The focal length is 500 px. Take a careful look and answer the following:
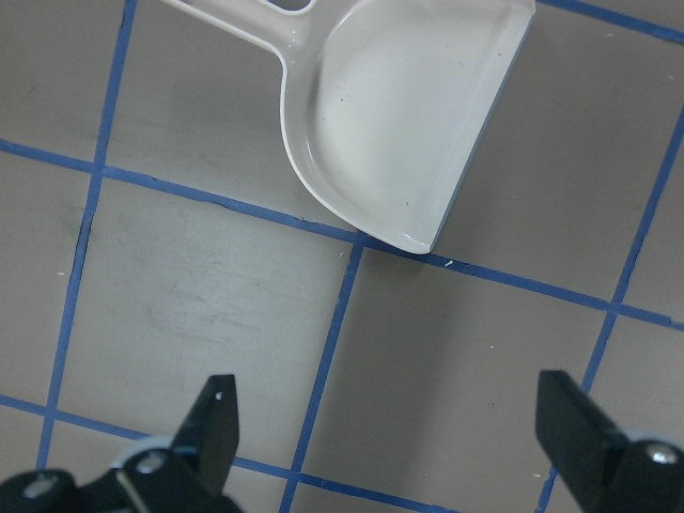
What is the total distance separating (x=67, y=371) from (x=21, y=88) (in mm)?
255

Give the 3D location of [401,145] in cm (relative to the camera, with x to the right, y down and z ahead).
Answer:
(4.3, -9.4, 42.9)

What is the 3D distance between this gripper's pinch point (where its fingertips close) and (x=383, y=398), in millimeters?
321

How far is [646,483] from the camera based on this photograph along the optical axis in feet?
0.288

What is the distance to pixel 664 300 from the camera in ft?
1.480

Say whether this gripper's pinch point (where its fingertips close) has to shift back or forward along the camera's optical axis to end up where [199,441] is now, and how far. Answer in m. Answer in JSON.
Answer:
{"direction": "back", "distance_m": 0.050}

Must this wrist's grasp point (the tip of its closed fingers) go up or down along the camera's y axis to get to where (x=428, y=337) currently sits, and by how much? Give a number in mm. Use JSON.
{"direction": "down", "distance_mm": 36}

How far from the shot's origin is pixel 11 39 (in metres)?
0.421

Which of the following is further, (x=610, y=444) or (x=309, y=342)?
(x=309, y=342)

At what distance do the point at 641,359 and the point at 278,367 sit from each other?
0.335m

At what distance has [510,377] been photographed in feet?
1.516

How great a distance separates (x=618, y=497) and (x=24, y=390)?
1.740ft

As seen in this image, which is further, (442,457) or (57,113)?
(442,457)

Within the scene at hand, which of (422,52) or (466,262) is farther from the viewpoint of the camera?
(466,262)

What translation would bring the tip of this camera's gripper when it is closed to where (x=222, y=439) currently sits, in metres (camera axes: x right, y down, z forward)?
(-0.044, 0.008, -0.032)

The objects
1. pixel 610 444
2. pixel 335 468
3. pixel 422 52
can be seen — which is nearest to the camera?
pixel 610 444

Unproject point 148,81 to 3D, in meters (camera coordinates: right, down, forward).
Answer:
(-0.173, -0.148, 0.426)

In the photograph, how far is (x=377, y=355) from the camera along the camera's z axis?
460 millimetres

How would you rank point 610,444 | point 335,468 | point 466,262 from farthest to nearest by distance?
1. point 335,468
2. point 466,262
3. point 610,444

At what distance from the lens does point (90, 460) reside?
47.7cm

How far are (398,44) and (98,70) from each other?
10.05 inches

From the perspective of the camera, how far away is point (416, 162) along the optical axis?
0.431m

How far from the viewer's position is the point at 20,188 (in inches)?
17.31

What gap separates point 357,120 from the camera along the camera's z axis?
0.427 m

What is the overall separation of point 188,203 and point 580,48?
361 millimetres

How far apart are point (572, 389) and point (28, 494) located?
120 mm

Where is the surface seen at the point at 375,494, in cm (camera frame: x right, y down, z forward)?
(2.4, 23.0, 48.0)
